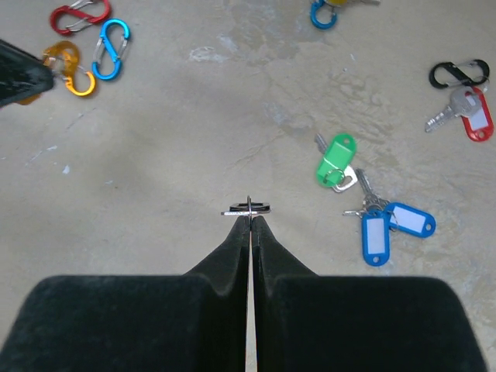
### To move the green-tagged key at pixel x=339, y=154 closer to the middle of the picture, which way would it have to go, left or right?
left

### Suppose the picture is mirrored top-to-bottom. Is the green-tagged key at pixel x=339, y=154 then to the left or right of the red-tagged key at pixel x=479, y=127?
left

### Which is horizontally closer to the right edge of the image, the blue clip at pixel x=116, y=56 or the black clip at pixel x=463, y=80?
the black clip

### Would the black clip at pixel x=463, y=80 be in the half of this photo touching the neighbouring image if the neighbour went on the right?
yes

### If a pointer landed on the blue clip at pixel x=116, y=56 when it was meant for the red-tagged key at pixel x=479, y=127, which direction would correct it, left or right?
right

